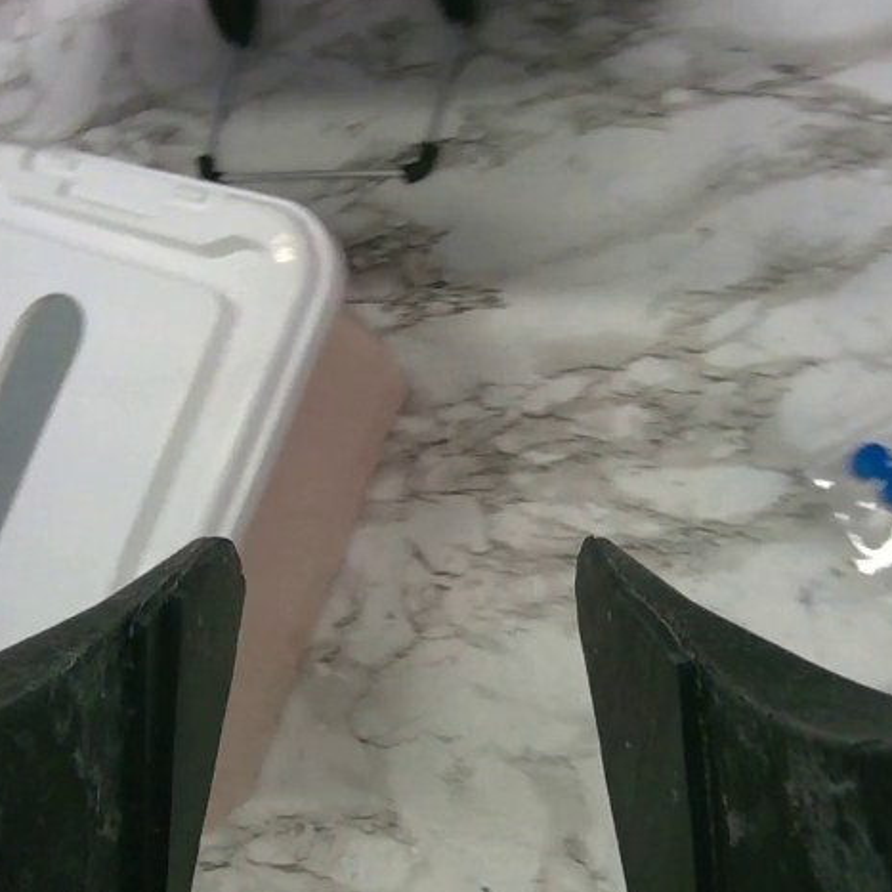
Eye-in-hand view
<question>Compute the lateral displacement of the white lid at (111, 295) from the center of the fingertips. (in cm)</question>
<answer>It comes to 11.9 centimetres to the left.</answer>
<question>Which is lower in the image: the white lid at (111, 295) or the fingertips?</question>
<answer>In the image, the fingertips appear lower than the white lid at (111, 295).</answer>
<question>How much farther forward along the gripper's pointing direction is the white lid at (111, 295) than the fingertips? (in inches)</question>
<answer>Around 6.7 inches to go.</answer>
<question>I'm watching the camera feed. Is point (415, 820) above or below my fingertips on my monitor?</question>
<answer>In the picture, point (415, 820) is below the fingertips.</answer>
